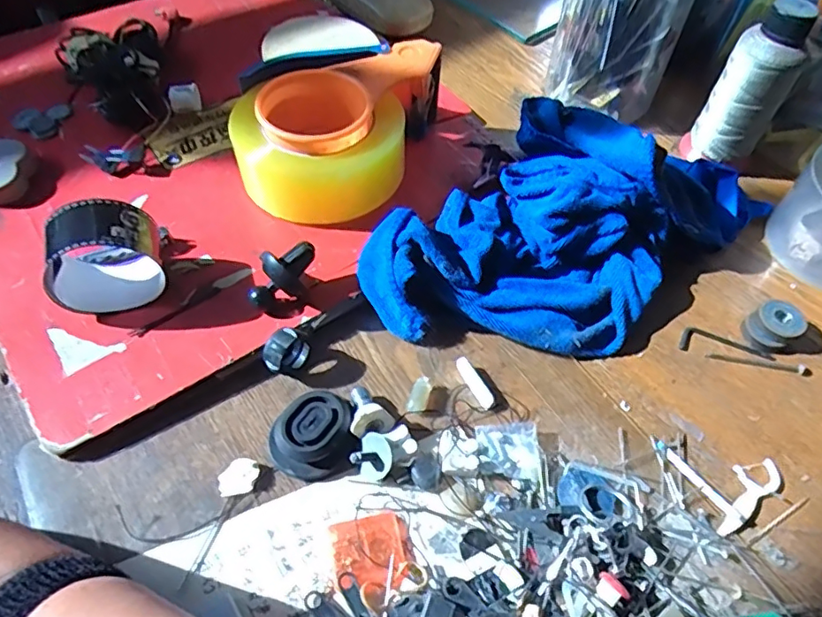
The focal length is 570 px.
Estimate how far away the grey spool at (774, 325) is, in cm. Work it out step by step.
Opposite edges: (752, 344), (798, 308)
True size ≈ 3.8 cm
Size in pixels = √((798 − 752)² + (344 − 308)²) = 58 px
Distance = focal length × true size ÷ size in pixels = 570 × 3.8 ÷ 58 = 37.3 cm
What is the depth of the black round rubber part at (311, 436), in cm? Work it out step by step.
Opposite edges: (312, 390), (312, 481)
True size ≈ 5.0 cm
Size in pixels = 481 − 390 = 91 px
Distance = focal length × true size ÷ size in pixels = 570 × 5.0 ÷ 91 = 31.3 cm
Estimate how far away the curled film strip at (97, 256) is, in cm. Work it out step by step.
Opposite edges: (43, 274), (166, 274)
True size ≈ 7.3 cm
Size in pixels = 166 − 43 = 123 px
Distance = focal length × true size ÷ size in pixels = 570 × 7.3 ÷ 123 = 33.8 cm
